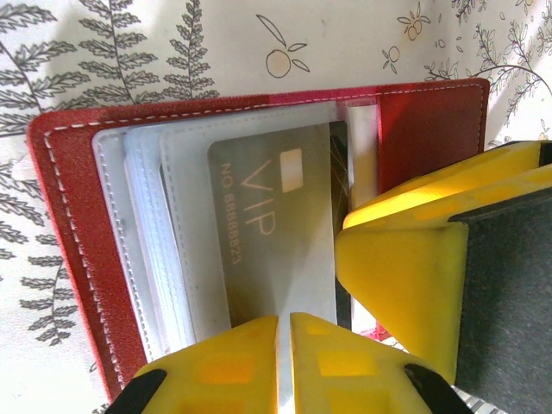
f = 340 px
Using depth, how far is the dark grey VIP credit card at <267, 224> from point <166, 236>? Close to 0.03 m.
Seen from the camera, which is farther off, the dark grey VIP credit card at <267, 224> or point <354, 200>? My answer is point <354, 200>.
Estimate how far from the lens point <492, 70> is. Approximately 0.17 m.
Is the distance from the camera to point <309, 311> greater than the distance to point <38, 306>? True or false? True
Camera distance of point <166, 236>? Approximately 0.08 m.
